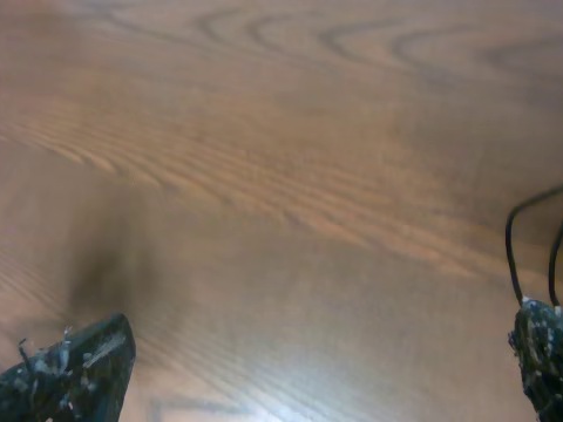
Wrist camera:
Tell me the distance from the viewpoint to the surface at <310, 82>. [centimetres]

I'd estimate 45.6 centimetres.

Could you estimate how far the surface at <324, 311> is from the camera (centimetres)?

36.1 centimetres, roughly.

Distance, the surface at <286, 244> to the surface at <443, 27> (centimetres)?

Close to 30.9 centimetres.

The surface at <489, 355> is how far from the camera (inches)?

12.0 inches from the camera.

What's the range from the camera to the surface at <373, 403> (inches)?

Somewhere near 12.6 inches.

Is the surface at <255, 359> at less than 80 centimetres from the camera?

yes

